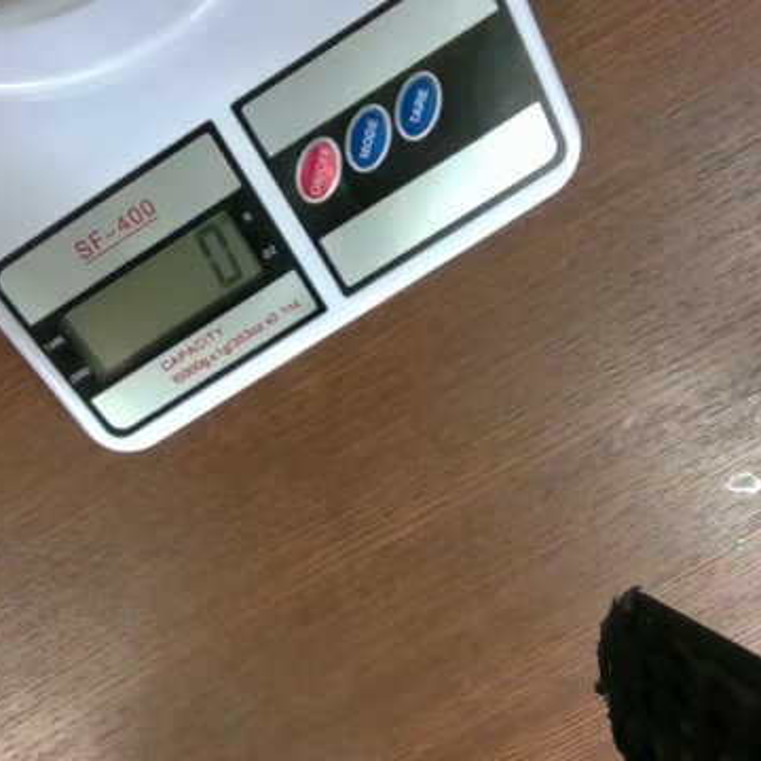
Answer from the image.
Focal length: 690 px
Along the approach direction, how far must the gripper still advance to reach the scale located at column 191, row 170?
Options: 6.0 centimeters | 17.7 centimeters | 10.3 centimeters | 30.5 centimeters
10.3 centimeters
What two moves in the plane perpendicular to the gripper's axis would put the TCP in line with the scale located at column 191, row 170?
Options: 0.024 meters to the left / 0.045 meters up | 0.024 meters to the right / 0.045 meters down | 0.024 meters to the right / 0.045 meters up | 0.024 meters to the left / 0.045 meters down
0.024 meters to the left / 0.045 meters up
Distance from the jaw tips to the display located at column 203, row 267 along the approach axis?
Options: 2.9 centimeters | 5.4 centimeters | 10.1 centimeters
10.1 centimeters
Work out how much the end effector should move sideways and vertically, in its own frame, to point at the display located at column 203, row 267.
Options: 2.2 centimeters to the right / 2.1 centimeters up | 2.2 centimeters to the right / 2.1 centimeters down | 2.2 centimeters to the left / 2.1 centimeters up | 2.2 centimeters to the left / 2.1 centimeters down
2.2 centimeters to the left / 2.1 centimeters up
